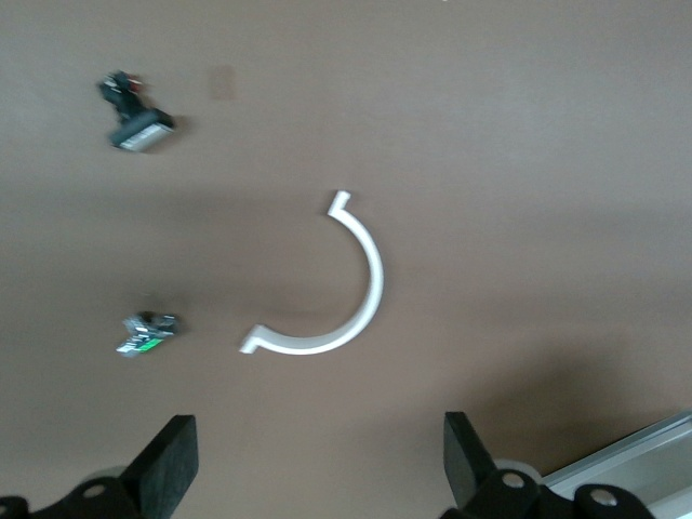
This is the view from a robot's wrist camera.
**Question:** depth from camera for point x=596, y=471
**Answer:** around 49.9 cm

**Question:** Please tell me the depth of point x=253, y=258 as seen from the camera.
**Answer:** around 42.6 cm

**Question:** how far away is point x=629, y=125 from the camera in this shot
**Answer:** around 41.3 cm

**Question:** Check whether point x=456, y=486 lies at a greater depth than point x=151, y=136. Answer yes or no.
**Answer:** no

